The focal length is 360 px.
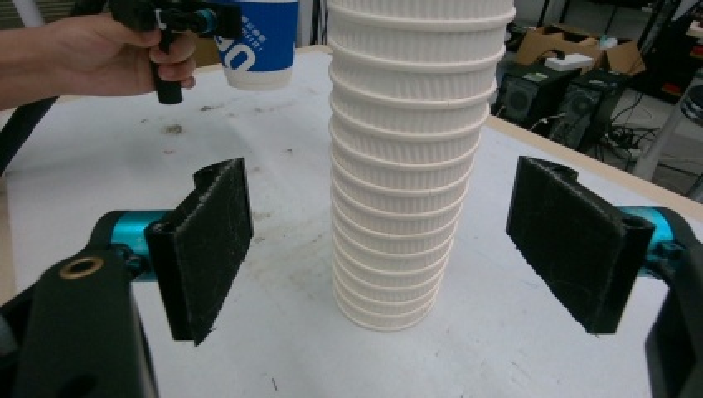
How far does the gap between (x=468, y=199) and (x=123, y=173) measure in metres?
0.357

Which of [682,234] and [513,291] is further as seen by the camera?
[513,291]

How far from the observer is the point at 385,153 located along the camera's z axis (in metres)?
0.163

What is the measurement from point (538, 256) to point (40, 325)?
0.106 meters

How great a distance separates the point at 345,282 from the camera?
231mm

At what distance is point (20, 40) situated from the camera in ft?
0.962

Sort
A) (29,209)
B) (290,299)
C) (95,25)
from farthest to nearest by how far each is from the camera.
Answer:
(29,209) > (95,25) > (290,299)

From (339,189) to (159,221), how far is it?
125mm

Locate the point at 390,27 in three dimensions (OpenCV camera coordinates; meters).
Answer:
(0.014, -0.062, 0.131)

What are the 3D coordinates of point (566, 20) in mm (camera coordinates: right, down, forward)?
(1822, -1508, 3030)

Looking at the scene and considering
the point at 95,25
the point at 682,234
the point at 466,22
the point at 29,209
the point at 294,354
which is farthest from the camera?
the point at 29,209

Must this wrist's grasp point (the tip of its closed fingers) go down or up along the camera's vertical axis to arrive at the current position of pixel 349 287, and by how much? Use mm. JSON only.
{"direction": "down", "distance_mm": 50}

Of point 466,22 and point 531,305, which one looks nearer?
point 466,22

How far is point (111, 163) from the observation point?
390mm

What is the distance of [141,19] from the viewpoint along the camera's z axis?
10.23 inches

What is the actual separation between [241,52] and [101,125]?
0.286 m

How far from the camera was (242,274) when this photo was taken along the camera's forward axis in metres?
0.276

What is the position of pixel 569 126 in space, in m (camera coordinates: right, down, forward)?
(0.979, -0.322, 1.606)

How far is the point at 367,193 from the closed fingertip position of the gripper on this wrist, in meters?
0.068

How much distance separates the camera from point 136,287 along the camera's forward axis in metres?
0.263

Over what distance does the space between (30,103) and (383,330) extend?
38.7 cm

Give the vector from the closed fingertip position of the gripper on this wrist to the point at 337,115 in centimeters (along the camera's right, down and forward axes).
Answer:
(-1.5, -4.6, 5.7)

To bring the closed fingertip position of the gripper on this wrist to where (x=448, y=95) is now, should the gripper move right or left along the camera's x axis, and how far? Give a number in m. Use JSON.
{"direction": "right", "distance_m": 0.030}

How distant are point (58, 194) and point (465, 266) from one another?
1.250ft

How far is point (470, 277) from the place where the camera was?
282mm

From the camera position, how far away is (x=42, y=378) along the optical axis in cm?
4.4

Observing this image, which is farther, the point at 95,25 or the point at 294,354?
the point at 95,25
